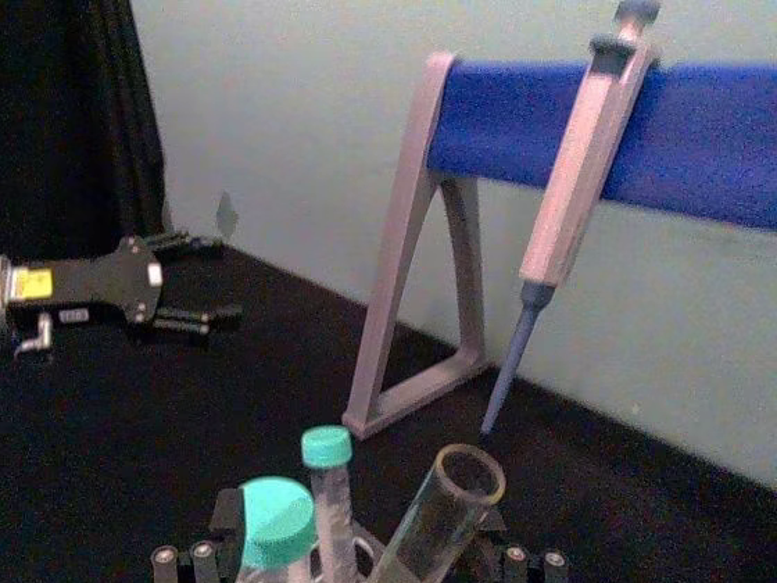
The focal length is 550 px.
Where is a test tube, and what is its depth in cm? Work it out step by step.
Pixel: (433, 551)
Opposite edges: (401, 522), (458, 554)
Span in the image = sqrt((458 - 401)**2 + (554 - 522)**2) = 65 px
True span ~ 1.7 cm
Distance = focal length * true span / span in the image = 550 * 1.7 / 65 = 14.4 cm
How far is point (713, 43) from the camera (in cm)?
33.1
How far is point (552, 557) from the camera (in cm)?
13.6
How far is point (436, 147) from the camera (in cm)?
36.3
